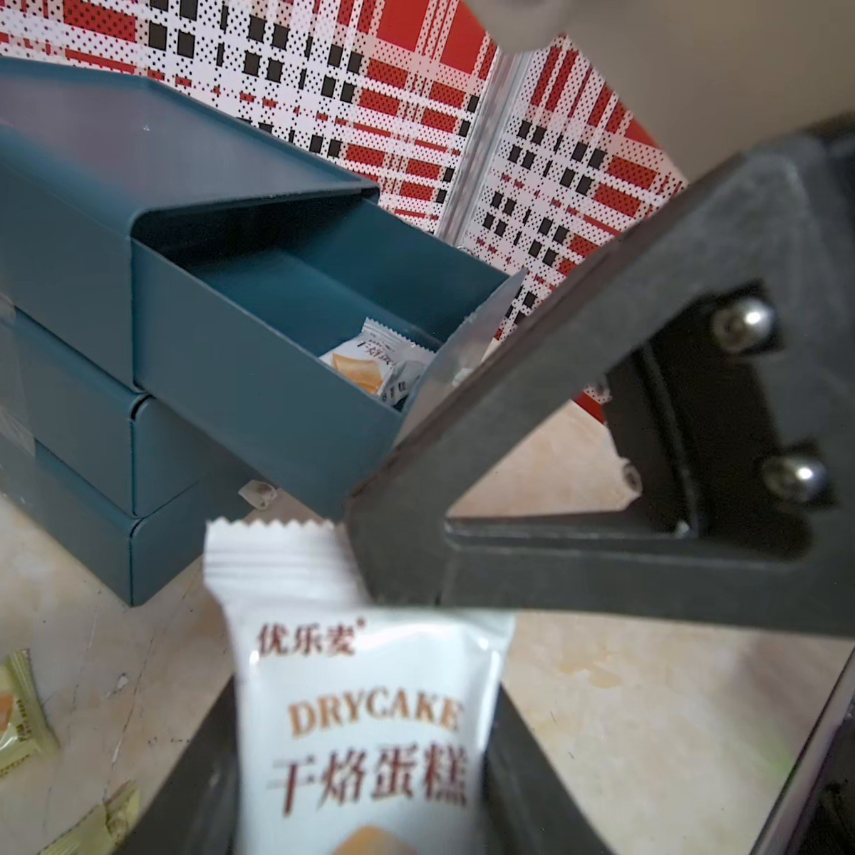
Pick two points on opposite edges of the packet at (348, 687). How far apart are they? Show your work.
Actual span ≈ 3.9 cm
Endpoints: (235, 687), (499, 687)
Apparent span = 499 - 235 = 264 px
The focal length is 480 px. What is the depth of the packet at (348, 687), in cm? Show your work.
Distance = focal length * actual span / apparent span = 480 * 3.9 / 264 = 7.1 cm
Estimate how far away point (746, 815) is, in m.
0.30
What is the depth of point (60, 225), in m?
0.18
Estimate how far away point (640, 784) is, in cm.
29.8
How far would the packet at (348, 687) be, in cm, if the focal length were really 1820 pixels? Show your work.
Distance = focal length * actual span / apparent span = 1820 * 3.9 / 264 = 26.9 cm
